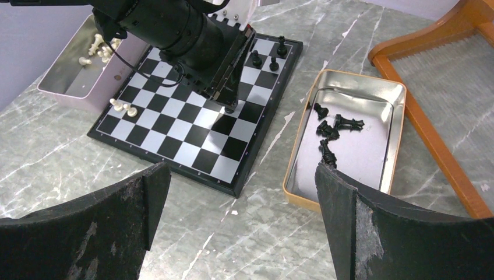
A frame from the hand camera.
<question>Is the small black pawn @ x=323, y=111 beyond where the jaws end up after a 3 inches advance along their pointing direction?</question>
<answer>Yes.</answer>
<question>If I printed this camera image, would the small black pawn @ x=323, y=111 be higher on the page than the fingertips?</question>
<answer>Yes.</answer>
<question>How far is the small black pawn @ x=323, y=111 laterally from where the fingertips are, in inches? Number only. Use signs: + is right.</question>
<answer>+4</answer>
